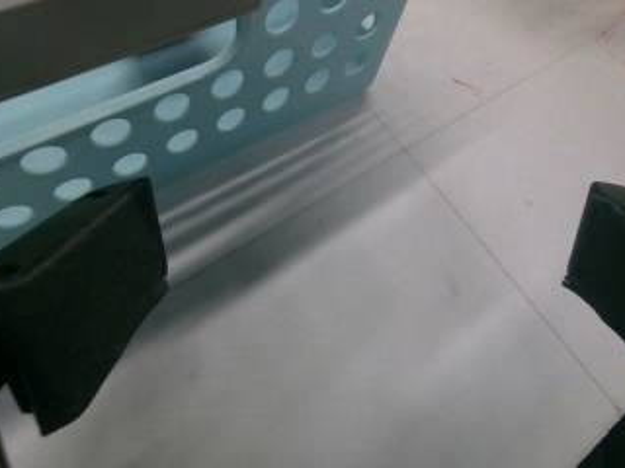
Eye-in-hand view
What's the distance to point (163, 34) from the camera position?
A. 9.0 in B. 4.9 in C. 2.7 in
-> C. 2.7 in
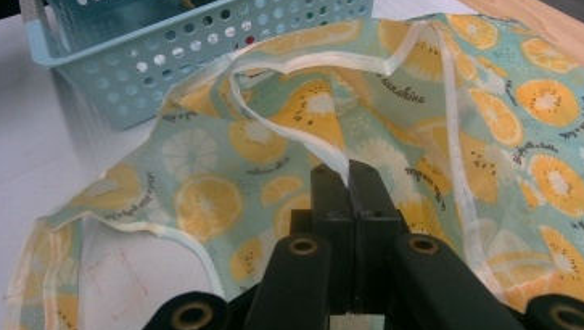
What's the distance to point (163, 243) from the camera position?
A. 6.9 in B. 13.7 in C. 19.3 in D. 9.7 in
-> D. 9.7 in
